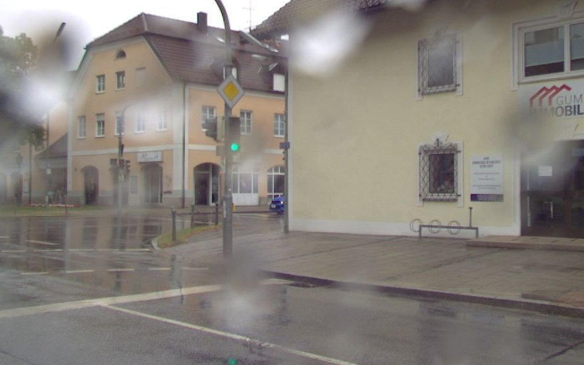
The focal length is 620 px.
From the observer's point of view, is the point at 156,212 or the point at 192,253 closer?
the point at 192,253

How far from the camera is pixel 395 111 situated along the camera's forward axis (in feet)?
55.2

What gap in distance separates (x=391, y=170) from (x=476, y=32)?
13.4ft

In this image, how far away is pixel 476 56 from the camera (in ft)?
49.9

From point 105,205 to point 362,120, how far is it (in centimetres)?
3081

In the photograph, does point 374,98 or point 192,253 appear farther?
point 374,98

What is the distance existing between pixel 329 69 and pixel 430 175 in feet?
15.0

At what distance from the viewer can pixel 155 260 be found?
538 inches

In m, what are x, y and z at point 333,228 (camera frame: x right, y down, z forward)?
(1.23, 1.30, 18.25)

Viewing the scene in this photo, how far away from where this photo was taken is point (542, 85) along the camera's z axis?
14.1m

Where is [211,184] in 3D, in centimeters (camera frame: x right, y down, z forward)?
(-546, 13, 4233)

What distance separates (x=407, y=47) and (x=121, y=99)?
30724mm

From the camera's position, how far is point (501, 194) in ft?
48.3

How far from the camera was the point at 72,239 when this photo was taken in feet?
152

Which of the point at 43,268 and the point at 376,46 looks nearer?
the point at 376,46

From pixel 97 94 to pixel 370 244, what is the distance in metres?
34.7

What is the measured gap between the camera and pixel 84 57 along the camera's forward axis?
45531 millimetres

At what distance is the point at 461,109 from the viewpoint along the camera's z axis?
50.8 feet

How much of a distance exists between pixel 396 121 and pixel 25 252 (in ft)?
138

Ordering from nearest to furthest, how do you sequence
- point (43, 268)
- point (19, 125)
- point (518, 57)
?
point (518, 57)
point (43, 268)
point (19, 125)

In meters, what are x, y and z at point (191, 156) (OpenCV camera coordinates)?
(-6.42, -1.59, 40.07)

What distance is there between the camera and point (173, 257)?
47.8 feet

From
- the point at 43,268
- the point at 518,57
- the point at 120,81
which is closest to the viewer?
the point at 518,57
